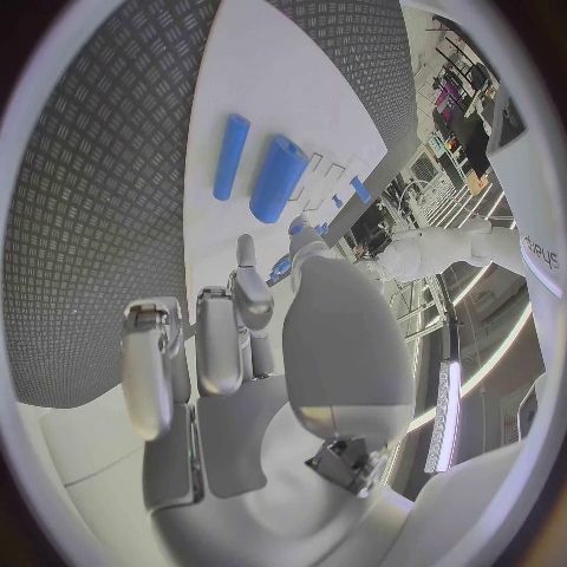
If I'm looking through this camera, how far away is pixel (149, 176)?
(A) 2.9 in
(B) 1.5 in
(A) 2.9 in
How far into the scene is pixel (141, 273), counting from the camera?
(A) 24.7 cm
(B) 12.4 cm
(B) 12.4 cm
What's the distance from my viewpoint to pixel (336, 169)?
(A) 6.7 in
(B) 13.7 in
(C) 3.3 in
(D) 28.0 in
(A) 6.7 in
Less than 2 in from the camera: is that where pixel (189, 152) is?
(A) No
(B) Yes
(A) No
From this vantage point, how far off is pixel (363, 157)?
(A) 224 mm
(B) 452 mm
(A) 224 mm
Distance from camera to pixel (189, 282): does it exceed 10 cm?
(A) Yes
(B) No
(A) Yes
